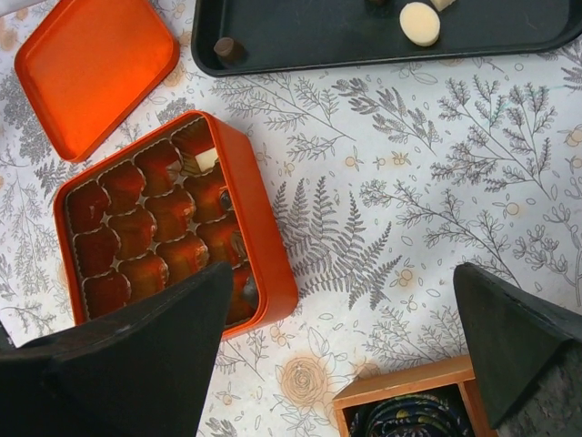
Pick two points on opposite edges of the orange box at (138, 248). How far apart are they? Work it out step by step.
Real span ≈ 19.4 cm
Edge pixels: (66, 272), (269, 205)
Span in pixels = √((269 − 66)² + (272 − 205)²) = 214 px
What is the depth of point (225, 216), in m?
0.325
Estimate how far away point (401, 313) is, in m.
0.311
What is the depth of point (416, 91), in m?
0.328
